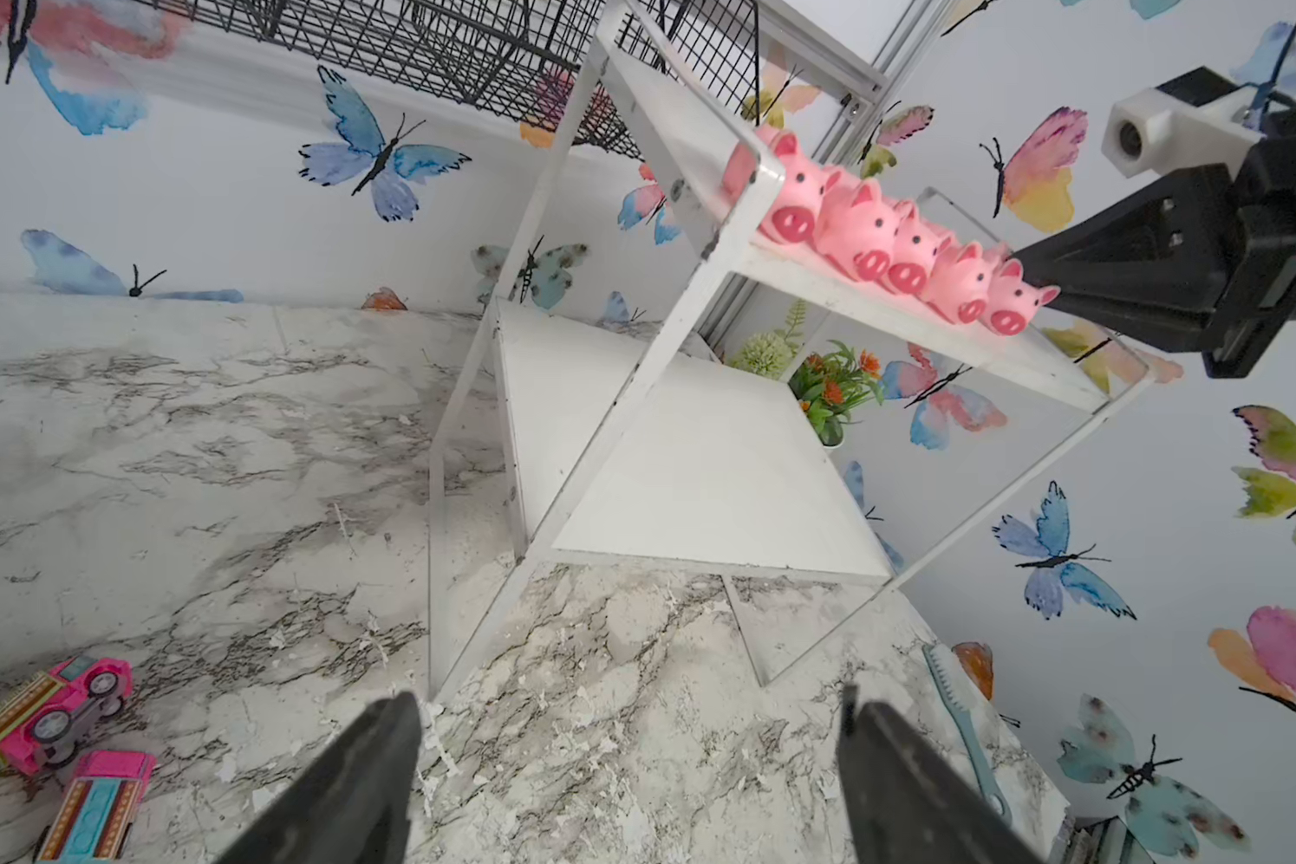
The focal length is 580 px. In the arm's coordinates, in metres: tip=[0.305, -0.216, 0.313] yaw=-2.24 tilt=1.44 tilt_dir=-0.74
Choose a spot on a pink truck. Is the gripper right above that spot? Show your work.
Pink truck: at (55, 709)
Spot straight below the gripper: below the picture
Offset right in the picture ~ -0.153 m
Offset up in the picture ~ 0.090 m
Picture right, in the arm's axes = (cos(yaw), sin(yaw)) = (cos(-2.24), sin(-2.24)) = (-0.620, -0.784)
Picture up, in the arm's axes = (-sin(yaw), cos(yaw)) = (0.784, -0.620)
Move = offset right * picture right + offset up * picture up = -0.153 * (-0.620, -0.784) + 0.090 * (0.784, -0.620) = (0.165, 0.064) m
Target = tip + move = (0.305, -0.216) + (0.165, 0.064) = (0.470, -0.152) m
Distance to move = sqrt(0.165**2 + 0.064**2) = 0.177 m
Lined up (within 0.02 m)? 0.177 >= 0.02, so no
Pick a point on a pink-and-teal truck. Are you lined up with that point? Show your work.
Pink-and-teal truck: at (94, 804)
Spot straight below the gripper: below the picture
Offset right in the picture ~ -0.117 m
Offset up in the picture ~ 0.059 m
Picture right, in the arm's axes = (cos(yaw), sin(yaw)) = (cos(-2.24), sin(-2.24)) = (-0.620, -0.784)
Picture up, in the arm's axes = (-sin(yaw), cos(yaw)) = (0.784, -0.620)
Move = offset right * picture right + offset up * picture up = -0.117 * (-0.620, -0.784) + 0.059 * (0.784, -0.620) = (0.119, 0.055) m
Target = tip + move = (0.305, -0.216) + (0.119, 0.055) = (0.424, -0.161) m
Distance to move = sqrt(0.119**2 + 0.055**2) = 0.131 m
Lined up (within 0.02 m)? 0.131 >= 0.02, so no
